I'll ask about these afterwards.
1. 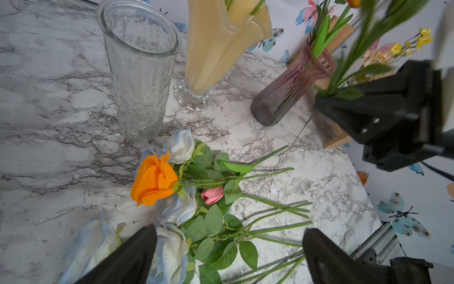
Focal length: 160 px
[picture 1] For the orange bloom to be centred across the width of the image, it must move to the right.
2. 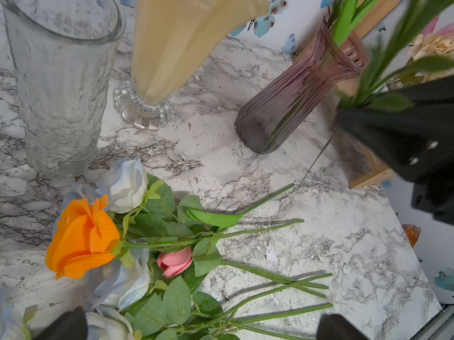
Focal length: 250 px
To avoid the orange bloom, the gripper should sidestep right.
